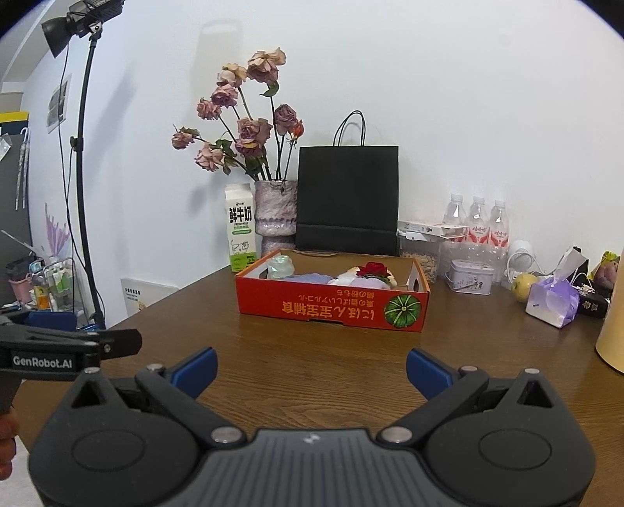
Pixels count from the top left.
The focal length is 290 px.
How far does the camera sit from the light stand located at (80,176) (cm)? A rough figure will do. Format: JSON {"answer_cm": 64}
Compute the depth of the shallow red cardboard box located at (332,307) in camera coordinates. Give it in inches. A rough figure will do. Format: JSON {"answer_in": 19}
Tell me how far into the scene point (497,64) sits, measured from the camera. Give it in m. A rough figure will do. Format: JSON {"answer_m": 0.52}
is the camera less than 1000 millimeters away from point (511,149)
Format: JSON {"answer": true}
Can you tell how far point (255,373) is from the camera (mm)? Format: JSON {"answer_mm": 358}
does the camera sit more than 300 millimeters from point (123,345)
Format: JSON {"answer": false}
